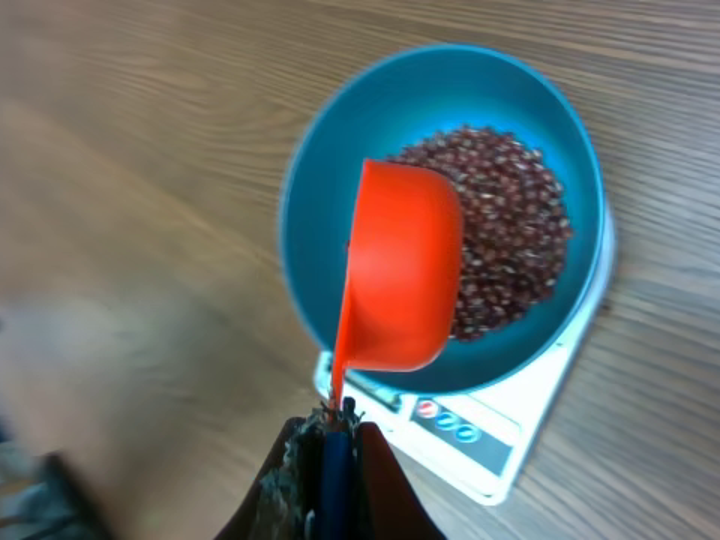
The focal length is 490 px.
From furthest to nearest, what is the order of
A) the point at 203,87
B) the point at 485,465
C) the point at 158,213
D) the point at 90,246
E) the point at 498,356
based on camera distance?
the point at 90,246
the point at 158,213
the point at 203,87
the point at 485,465
the point at 498,356

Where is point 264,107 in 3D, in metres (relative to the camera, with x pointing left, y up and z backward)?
(0.084, 0.144, -0.426)

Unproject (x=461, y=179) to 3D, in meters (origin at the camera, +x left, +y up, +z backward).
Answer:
(-0.057, 0.051, -0.276)

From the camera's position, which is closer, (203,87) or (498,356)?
(498,356)

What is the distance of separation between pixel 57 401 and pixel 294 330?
1.303 ft

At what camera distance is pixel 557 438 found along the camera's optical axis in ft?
0.960

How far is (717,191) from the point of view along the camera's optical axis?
0.255 meters

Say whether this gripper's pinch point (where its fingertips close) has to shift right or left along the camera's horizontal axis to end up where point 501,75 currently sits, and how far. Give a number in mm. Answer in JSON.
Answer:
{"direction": "right", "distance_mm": 69}

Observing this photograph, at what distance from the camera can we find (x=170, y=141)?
1.617ft

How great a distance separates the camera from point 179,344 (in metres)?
0.476

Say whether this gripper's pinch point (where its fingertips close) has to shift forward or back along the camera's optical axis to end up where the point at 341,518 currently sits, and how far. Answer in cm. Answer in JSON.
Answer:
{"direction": "back", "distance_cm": 2.3}

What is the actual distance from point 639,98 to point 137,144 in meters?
0.473

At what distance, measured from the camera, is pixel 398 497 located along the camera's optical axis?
0.209ft

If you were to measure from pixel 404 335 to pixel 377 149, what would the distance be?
19.8 centimetres

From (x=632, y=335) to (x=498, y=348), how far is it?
8.0 cm

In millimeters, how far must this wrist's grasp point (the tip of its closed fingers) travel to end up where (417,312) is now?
39

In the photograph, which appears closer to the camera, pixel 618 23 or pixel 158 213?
pixel 618 23

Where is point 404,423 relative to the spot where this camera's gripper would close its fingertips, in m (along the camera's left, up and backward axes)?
(-0.032, -0.069, -0.234)

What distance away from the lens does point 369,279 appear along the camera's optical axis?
118mm

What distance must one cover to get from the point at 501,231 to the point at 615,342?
94 millimetres

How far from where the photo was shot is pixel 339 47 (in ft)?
1.264

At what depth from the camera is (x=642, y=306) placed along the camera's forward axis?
271 millimetres

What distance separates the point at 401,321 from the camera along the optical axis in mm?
120

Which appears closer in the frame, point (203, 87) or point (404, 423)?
point (404, 423)

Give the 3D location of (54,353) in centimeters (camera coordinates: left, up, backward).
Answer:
(38.8, -10.6, -60.4)

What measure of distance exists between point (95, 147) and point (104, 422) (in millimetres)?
321

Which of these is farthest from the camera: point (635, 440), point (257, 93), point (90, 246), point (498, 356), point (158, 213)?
point (90, 246)
